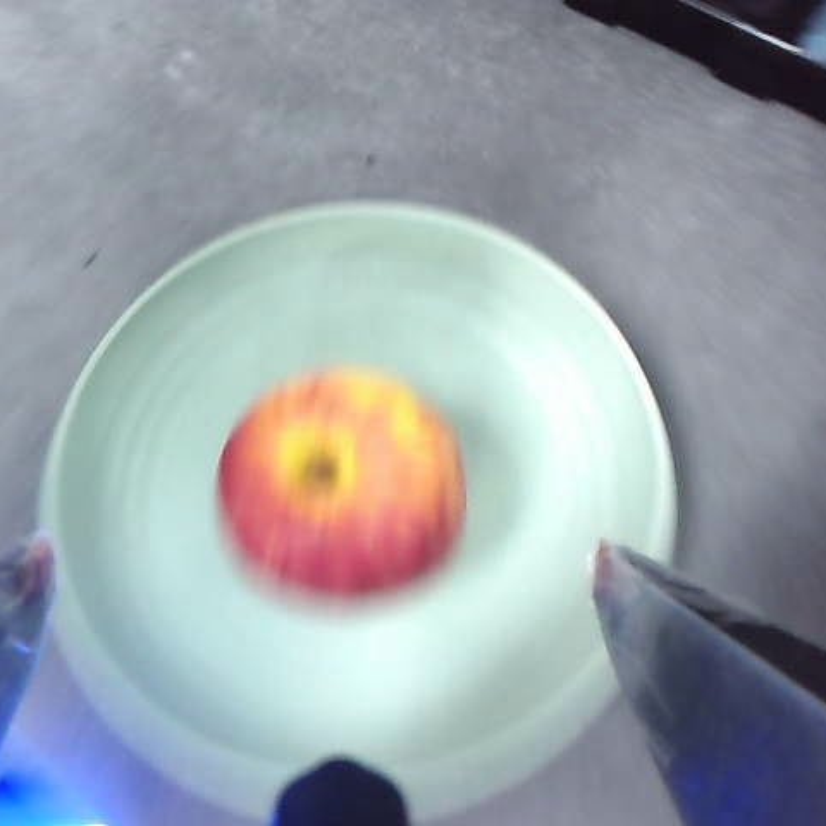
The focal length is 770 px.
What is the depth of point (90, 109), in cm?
34.7
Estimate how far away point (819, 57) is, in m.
0.25
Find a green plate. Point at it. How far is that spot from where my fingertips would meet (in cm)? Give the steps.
Where the fingertips would meet: pixel (328, 560), depth: about 13.4 cm
Green plate: pixel (455, 680), depth: about 24.2 cm
Forward = object depth - fingertip depth = 24.2 - 13.4 = 10.8 cm
Right of the fingertips: about 3.9 cm
Down from the fingertips: about 5.8 cm
Total distance = sqrt(forward^2 + right^2 + down^2) = sqrt(10.8^2 + 3.9^2 + 5.8^2) = 12.9 cm
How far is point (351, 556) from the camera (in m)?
0.20
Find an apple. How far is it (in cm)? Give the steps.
Pixel: (339, 468)
Edge pixels: (220, 501), (460, 463)
Size in pixels = sqrt((460 - 220)^2 + (501 - 463)^2) = 243 px
True size: about 6.6 cm
Depth = focal length * true size / size in pixels = 770 * 6.6 / 243 = 20.9 cm
